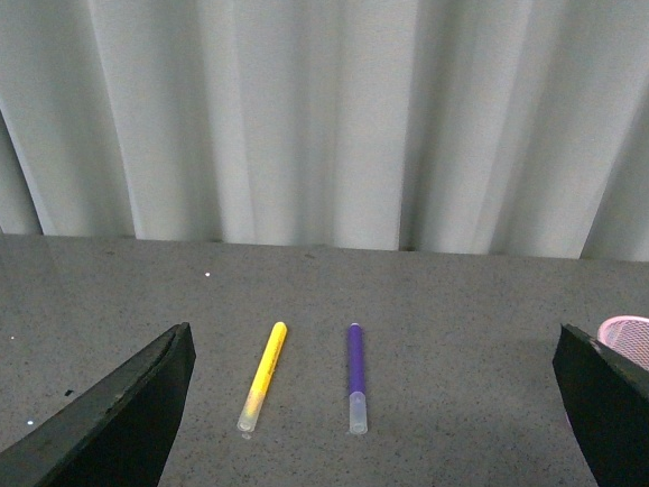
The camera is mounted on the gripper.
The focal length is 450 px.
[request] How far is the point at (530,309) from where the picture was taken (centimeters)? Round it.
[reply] 56 cm
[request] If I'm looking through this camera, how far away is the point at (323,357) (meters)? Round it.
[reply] 0.47 m
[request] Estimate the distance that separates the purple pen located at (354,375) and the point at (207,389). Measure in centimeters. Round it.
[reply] 14 cm
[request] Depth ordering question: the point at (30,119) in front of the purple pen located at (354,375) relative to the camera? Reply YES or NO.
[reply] NO
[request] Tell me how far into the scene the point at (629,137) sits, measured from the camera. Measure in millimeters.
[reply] 581 mm
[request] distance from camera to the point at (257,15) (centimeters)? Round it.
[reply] 50 cm
